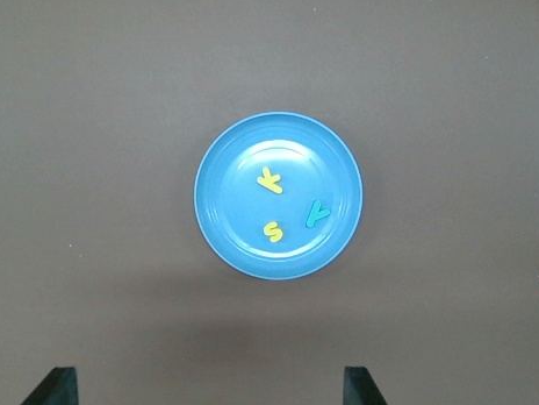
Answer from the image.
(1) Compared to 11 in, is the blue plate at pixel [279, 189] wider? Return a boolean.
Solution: false
